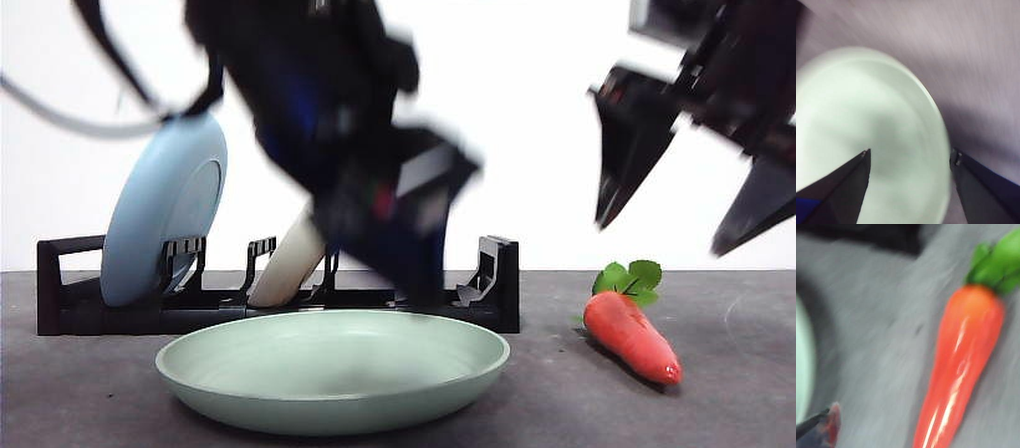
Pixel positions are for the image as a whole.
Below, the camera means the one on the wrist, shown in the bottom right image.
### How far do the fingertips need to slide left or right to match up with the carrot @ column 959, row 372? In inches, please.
right 0.5 inches

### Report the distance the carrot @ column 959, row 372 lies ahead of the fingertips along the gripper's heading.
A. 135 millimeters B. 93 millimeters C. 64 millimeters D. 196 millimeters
C. 64 millimeters

